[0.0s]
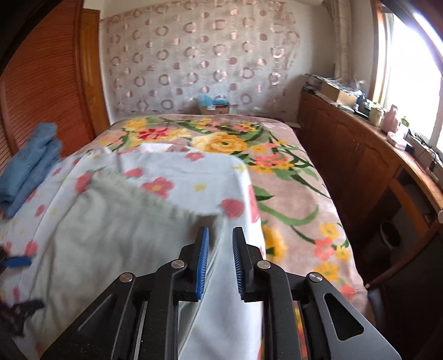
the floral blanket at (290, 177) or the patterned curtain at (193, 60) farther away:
patterned curtain
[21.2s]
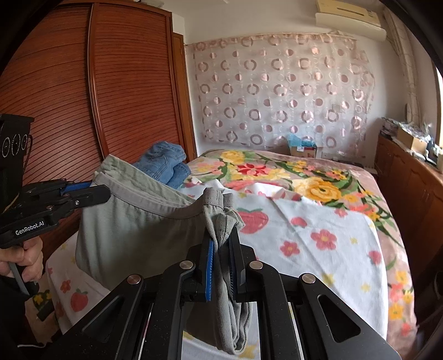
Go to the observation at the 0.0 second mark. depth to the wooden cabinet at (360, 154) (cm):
89.9
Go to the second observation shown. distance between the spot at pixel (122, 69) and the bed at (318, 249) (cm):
120.2
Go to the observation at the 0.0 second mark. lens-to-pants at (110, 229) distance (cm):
19.9
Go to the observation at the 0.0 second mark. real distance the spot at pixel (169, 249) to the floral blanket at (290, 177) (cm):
68.4
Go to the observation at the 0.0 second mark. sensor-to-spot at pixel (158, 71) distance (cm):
152.5
